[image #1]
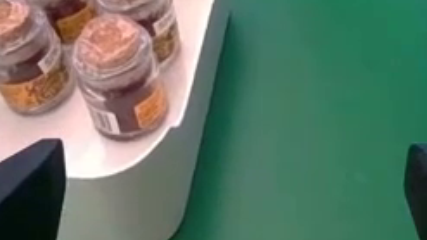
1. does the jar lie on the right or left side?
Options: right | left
left
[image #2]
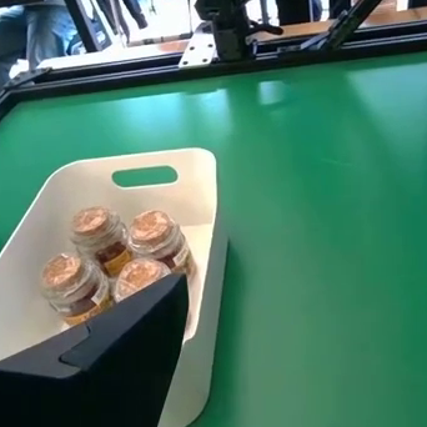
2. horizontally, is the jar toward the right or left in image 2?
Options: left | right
left
